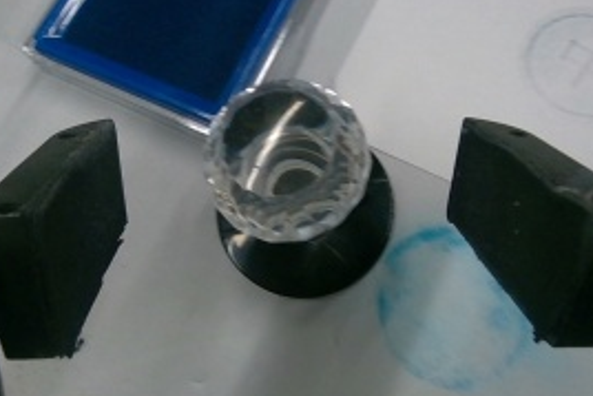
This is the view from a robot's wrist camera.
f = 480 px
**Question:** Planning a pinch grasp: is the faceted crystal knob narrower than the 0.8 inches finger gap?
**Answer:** no

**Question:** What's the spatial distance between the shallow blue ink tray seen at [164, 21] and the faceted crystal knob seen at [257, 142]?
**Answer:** approx. 3.7 inches

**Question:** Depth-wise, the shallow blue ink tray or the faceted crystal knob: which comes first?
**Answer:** the faceted crystal knob

